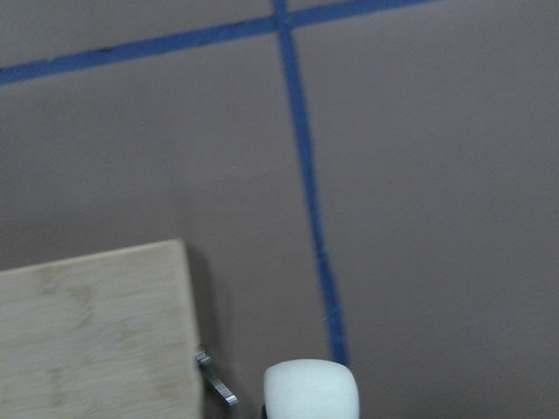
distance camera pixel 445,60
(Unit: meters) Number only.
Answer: 0.244
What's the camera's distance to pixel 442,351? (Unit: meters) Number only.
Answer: 0.239
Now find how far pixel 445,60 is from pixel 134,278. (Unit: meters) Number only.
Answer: 0.219
